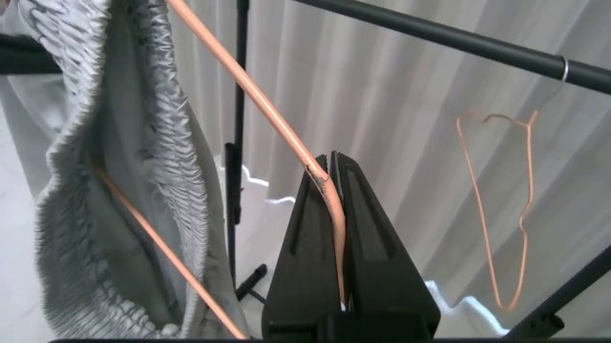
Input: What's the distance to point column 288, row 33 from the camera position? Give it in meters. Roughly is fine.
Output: approx. 1.2 m
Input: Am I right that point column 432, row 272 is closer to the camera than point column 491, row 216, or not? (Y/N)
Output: N
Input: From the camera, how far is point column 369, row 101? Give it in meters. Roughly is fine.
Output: approx. 1.2 m
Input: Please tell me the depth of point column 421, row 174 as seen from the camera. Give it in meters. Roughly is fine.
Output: approx. 1.2 m
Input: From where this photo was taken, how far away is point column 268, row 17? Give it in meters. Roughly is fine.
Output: approx. 1.2 m
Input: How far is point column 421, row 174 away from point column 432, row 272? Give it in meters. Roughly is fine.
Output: approx. 0.5 m
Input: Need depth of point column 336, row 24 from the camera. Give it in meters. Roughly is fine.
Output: approx. 1.1 m
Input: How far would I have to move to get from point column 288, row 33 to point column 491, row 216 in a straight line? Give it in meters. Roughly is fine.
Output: approx. 1.0 m
